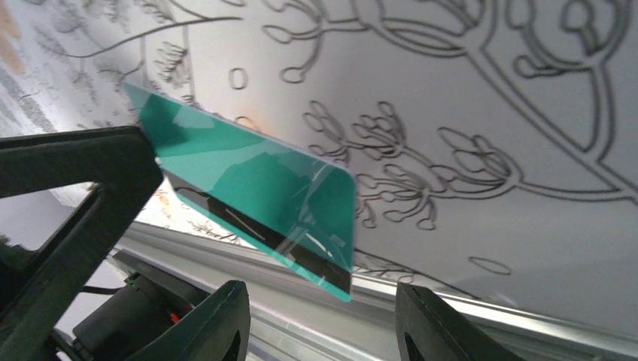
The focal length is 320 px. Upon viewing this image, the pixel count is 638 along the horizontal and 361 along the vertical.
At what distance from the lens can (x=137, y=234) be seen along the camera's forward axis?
28.7cm

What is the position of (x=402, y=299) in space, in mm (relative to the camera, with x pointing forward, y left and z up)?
(81, -21, -29)

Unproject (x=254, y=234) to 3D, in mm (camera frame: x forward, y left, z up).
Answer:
(112, 23, -18)

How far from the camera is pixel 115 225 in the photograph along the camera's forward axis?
8.6 centimetres

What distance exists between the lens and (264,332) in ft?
0.562

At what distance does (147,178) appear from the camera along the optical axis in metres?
0.089

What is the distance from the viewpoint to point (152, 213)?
0.179 m

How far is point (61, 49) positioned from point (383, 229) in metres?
0.133

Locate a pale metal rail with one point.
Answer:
[519, 320]

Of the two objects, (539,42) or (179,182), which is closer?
(539,42)

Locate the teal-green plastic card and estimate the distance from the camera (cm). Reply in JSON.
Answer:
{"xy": [256, 177], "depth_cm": 8.8}

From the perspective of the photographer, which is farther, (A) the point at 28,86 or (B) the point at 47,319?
(A) the point at 28,86

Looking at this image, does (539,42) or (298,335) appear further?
(298,335)

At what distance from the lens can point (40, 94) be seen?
173mm

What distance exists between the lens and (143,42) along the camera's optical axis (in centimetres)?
8.2

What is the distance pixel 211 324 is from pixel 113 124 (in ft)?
0.340

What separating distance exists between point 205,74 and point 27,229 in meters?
0.551

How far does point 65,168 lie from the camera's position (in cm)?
7.7

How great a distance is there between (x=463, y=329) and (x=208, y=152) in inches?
3.13
